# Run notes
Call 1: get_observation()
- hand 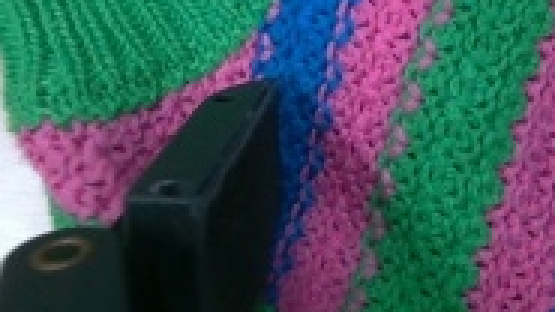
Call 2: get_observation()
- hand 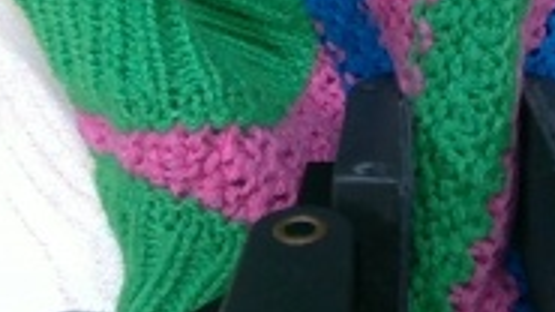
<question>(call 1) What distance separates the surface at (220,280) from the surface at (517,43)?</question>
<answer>approximately 2.2 inches</answer>
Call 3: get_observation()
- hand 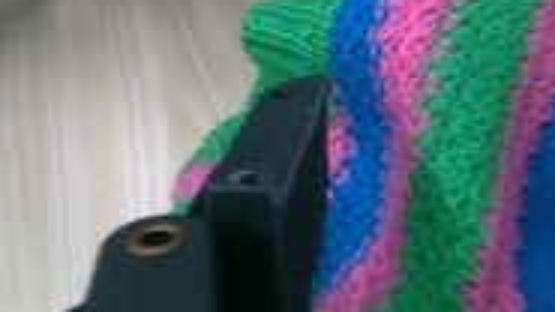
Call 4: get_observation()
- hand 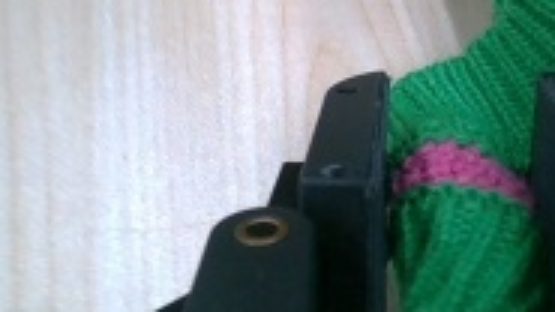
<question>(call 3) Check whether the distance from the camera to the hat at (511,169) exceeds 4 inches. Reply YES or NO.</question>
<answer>YES</answer>
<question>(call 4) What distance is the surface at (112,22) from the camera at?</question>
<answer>approximately 5.7 inches</answer>
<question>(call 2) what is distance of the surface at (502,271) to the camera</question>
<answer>approximately 3.3 inches</answer>
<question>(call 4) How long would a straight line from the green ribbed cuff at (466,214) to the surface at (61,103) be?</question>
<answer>approximately 3.6 inches</answer>
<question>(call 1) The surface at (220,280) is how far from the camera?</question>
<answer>approximately 2.8 inches</answer>
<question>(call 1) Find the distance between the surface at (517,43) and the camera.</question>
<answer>approximately 3.6 inches</answer>
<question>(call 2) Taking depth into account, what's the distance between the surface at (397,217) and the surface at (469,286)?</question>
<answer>approximately 0.7 inches</answer>
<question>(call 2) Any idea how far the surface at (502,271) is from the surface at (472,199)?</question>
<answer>approximately 0.4 inches</answer>
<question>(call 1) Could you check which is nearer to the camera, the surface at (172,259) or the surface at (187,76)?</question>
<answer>the surface at (172,259)</answer>
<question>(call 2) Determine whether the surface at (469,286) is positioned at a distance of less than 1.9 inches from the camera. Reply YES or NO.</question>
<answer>NO</answer>
